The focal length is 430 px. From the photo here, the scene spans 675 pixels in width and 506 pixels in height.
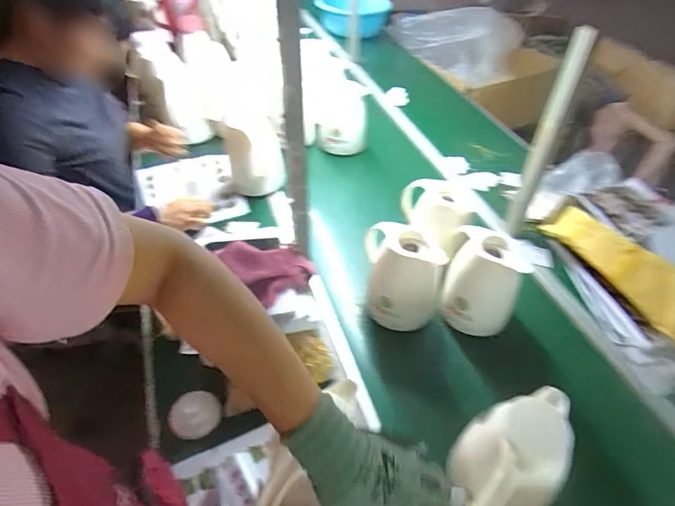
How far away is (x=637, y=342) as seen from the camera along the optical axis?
0.872m

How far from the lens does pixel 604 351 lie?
888 millimetres

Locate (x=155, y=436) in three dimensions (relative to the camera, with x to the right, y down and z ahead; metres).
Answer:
(-0.309, 0.314, 0.748)

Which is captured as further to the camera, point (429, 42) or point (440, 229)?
point (429, 42)

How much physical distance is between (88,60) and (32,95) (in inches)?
5.84

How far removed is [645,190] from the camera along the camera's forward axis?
0.962 m

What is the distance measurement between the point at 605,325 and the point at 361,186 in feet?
2.611

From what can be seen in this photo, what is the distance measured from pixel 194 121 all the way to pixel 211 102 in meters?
0.083

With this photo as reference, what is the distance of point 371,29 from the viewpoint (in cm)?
207.4

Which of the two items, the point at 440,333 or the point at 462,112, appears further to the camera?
the point at 462,112

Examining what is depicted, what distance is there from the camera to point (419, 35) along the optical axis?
2.059 metres

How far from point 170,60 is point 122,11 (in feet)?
1.731

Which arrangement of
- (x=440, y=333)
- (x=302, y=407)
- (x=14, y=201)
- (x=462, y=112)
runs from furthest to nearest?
(x=462, y=112) > (x=440, y=333) > (x=302, y=407) > (x=14, y=201)

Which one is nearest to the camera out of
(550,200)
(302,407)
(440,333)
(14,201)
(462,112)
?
(14,201)

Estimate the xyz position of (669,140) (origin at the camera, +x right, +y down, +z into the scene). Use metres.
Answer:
(1.485, -0.503, 1.826)

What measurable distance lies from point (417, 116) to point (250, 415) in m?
1.312

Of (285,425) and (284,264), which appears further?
(284,264)

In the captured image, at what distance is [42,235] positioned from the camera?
11.05 inches

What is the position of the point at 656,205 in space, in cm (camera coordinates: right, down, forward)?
(71.0, -10.5, 91.1)

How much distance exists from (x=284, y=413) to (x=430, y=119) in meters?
1.494

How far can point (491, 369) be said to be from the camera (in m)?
0.993

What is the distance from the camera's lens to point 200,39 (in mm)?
1639

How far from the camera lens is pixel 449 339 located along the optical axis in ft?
2.848
